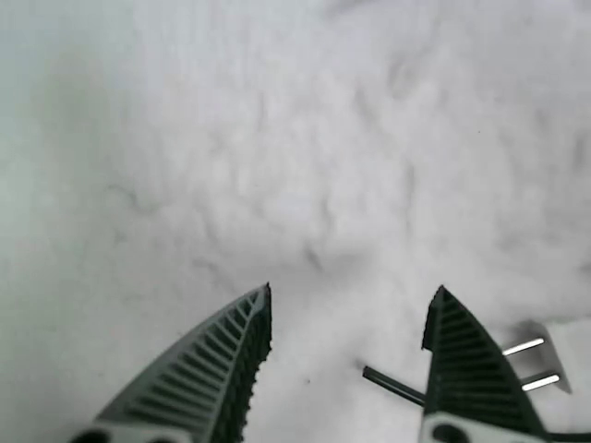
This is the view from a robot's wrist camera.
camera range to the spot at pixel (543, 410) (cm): 13.0
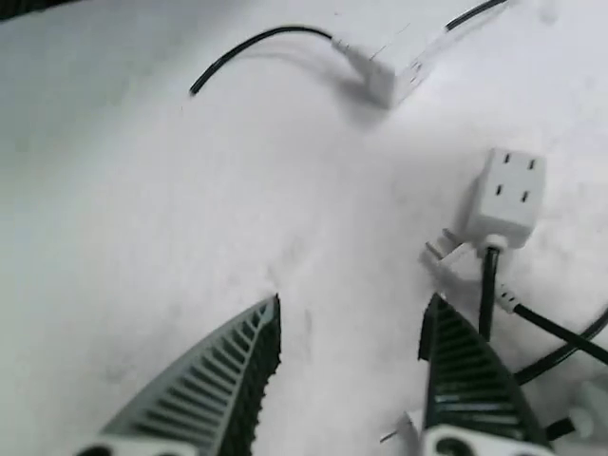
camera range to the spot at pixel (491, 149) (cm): 20.6
